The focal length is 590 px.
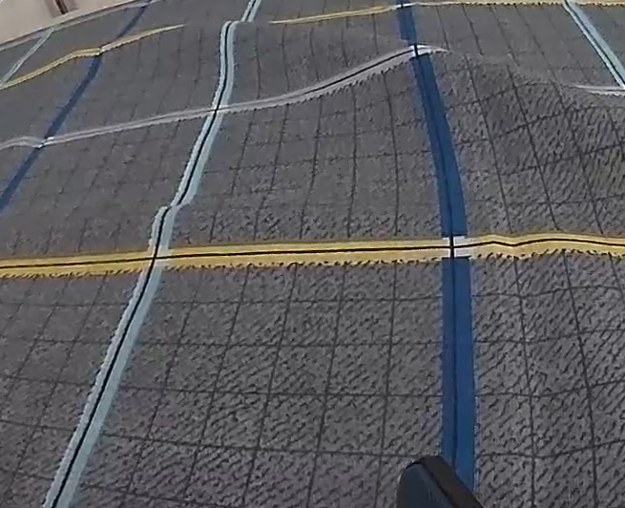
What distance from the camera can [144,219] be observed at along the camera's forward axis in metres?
0.233

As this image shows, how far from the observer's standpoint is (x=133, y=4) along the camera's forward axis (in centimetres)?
47.1

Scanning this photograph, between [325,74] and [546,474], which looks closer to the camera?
[546,474]

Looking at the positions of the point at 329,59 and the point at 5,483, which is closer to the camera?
the point at 5,483

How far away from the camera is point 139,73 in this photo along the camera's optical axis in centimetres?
34.6

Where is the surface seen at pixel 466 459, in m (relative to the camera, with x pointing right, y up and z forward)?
(0.041, -0.049, 0.139)

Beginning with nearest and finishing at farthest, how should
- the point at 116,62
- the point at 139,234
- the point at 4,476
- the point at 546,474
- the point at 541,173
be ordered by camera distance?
the point at 546,474 → the point at 4,476 → the point at 541,173 → the point at 139,234 → the point at 116,62

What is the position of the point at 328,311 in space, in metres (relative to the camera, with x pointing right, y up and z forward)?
(0.005, -0.018, 0.181)

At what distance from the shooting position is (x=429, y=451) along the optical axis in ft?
0.467

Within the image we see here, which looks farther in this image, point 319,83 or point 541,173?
point 319,83

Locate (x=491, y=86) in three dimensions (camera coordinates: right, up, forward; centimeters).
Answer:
(8.0, 7.0, 24.0)

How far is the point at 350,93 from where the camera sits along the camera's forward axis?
27.3 centimetres

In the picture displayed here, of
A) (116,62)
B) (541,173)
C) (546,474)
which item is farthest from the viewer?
(116,62)

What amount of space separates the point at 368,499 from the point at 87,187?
0.195 m

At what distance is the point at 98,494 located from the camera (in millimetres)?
145

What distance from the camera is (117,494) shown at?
0.144 metres

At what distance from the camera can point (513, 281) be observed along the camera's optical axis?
17.6cm

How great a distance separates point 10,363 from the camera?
0.186 metres

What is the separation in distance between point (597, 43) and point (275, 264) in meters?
0.219

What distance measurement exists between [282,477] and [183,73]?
0.844 ft

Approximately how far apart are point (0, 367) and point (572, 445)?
0.608ft

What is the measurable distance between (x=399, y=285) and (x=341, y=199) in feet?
0.160

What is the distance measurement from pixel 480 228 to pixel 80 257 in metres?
0.153
